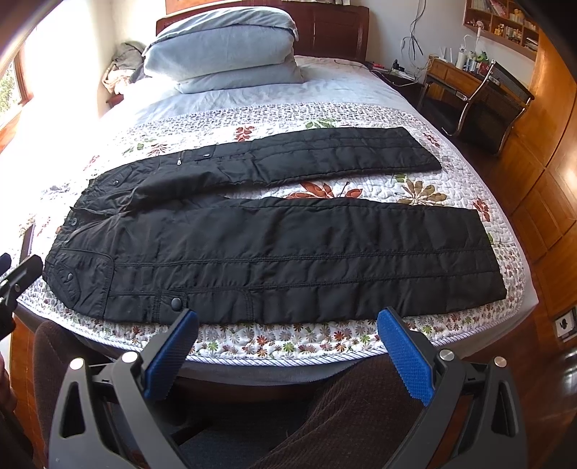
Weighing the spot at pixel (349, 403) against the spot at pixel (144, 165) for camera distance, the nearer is the spot at pixel (349, 403).
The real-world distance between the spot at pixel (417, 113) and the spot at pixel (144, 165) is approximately 1.044 m.
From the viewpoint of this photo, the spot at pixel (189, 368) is 0.265 m away.
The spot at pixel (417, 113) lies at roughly 0.726 m from the camera.
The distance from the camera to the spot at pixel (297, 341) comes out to 0.261 m.
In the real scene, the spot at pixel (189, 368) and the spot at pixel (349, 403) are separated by 0.223 m, point to point.
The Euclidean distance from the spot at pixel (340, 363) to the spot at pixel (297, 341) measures 0.062 m.
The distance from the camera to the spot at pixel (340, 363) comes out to 0.245 m.
